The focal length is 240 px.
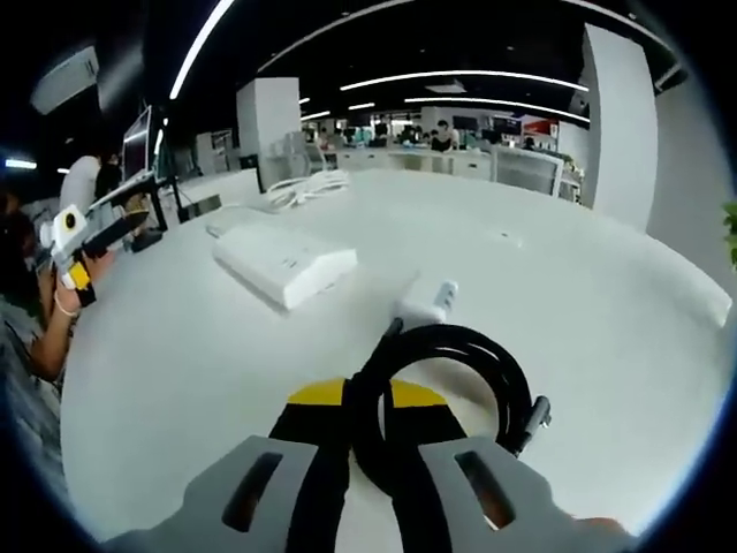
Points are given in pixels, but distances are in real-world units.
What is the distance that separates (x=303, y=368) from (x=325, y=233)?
0.239 metres

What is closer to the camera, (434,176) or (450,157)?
(434,176)

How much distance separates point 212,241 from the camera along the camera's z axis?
379mm

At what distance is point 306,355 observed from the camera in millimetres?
163

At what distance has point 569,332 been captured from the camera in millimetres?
154

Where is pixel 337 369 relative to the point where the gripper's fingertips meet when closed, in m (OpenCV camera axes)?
(-0.031, 0.007, 0.025)

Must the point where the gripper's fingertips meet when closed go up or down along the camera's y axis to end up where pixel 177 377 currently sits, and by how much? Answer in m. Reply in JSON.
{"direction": "down", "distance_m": 0.025}

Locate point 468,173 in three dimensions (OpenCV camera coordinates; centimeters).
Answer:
(91.7, -92.3, 194.2)

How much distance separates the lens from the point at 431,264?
0.866 feet

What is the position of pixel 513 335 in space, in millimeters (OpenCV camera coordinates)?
(115, 48, 163)

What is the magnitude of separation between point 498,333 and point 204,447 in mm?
222

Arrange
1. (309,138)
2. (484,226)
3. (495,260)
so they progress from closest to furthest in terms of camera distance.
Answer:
(495,260) → (484,226) → (309,138)

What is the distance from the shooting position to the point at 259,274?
22.2 cm

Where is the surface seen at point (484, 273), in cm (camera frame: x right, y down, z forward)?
(12.7, -0.2, 24.2)

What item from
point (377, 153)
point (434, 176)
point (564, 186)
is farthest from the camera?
point (377, 153)

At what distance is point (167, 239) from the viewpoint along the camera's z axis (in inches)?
17.21

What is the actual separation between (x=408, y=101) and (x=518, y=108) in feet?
8.526

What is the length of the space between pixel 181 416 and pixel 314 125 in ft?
19.864

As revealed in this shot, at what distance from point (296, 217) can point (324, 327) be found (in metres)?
0.313

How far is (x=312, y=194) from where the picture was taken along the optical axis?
1.789 feet

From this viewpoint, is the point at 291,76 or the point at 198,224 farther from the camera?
the point at 291,76

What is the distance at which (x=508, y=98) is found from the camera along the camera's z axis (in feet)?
12.060

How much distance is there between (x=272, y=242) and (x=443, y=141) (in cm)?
307.3

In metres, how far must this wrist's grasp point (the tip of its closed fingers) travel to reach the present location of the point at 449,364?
0.049

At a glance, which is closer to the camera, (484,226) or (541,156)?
(484,226)

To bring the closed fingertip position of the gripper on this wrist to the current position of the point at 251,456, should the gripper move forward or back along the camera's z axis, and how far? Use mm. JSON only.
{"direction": "back", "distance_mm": 79}

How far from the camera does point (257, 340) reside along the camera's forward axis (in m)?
0.176
